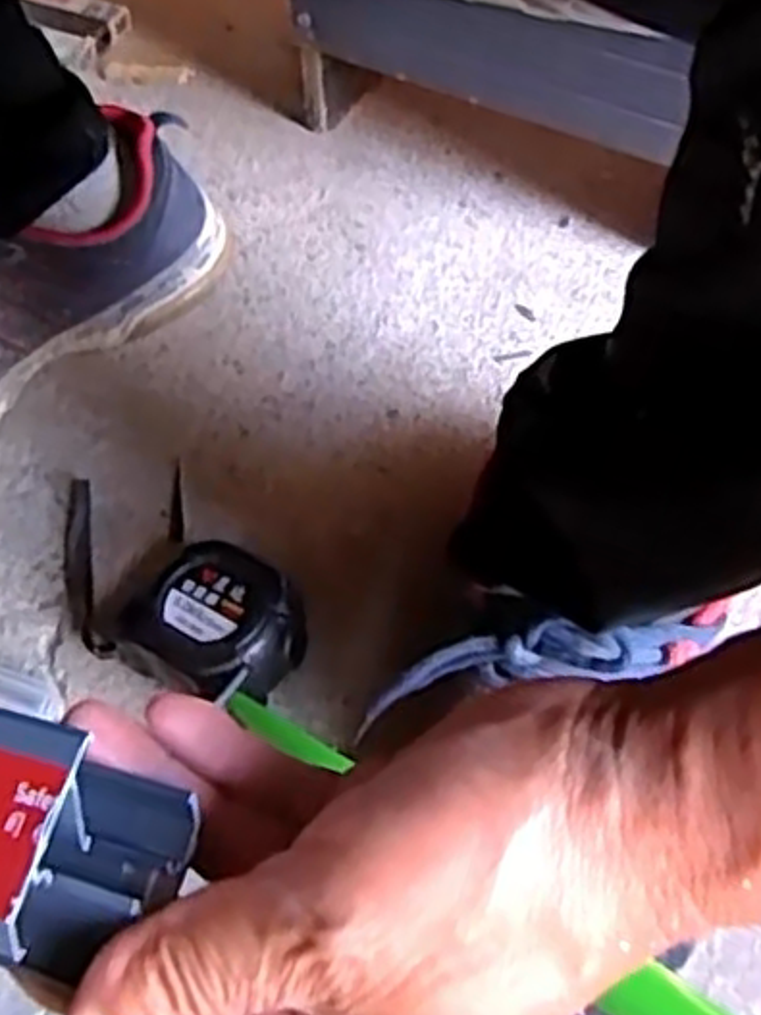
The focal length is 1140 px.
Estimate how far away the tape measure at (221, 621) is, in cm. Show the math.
Edge pixels: (110, 623), (305, 623)
True size ≈ 8.2 cm
Size in pixels = 305 - 110 = 195 px
Distance = focal length * true size / size in pixels = 1140 * 8.2 / 195 = 47.9 cm
